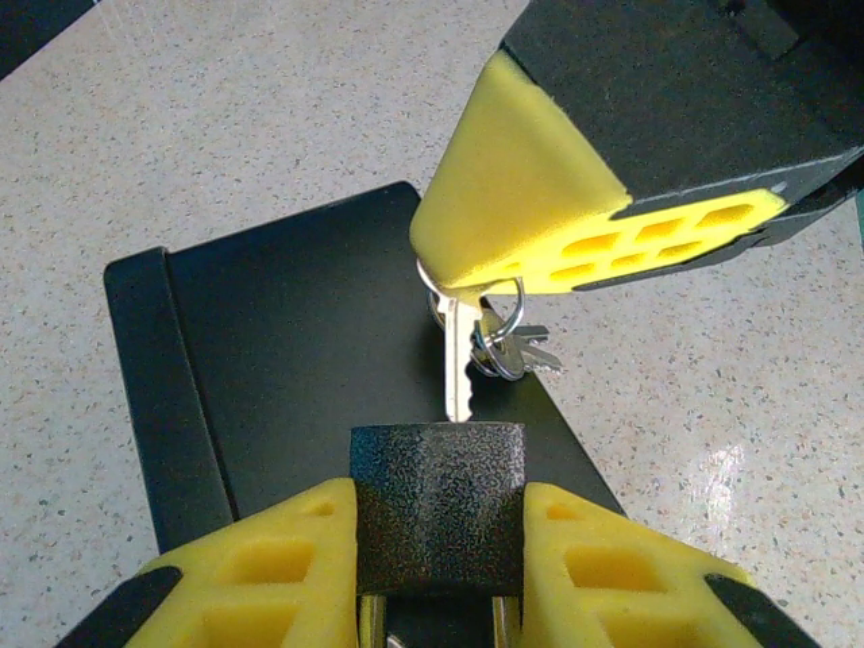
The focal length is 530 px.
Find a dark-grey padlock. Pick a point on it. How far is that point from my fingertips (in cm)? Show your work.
Where the fingertips would meet: pixel (439, 516), depth: about 9.3 cm
Dark-grey padlock: pixel (438, 500), depth: about 8.5 cm
Ahead = object depth - fingertip depth = 8.5 - 9.3 = -0.8 cm
Right of the fingertips: about 0.0 cm
Down from the fingertips: about -0.6 cm
Straight-line distance = sqrt(ahead^2 + right^2 + down^2) = sqrt((-0.8)^2 + 0.0^2 + (-0.6)^2) = 1.0 cm
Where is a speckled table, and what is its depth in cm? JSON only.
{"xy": [702, 392], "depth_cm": 31.3}
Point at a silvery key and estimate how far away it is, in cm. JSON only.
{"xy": [459, 362], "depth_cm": 10.6}
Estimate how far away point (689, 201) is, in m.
0.081
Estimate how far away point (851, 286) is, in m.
0.356
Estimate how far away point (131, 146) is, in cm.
41.0
